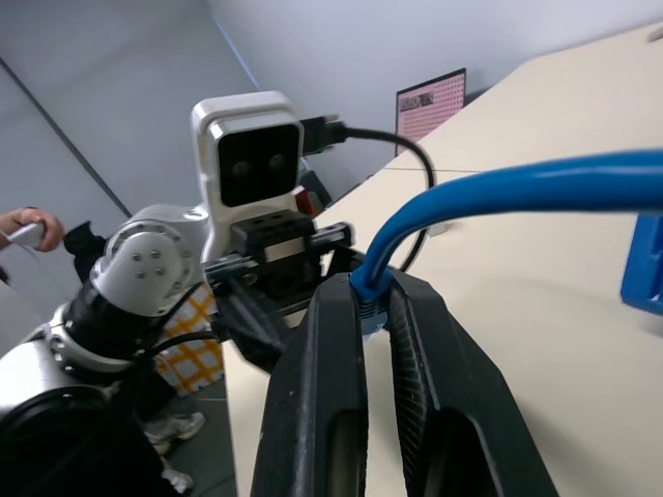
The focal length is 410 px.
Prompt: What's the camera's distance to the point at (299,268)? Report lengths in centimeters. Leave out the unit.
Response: 19.0

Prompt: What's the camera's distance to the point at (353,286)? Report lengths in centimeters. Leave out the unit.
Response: 9.0

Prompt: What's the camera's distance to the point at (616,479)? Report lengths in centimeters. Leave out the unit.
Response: 17.1

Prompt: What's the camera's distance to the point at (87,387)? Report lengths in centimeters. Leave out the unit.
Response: 27.0

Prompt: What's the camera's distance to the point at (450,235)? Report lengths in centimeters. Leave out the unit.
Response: 41.3

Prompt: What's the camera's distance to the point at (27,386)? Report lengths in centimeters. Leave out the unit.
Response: 25.4

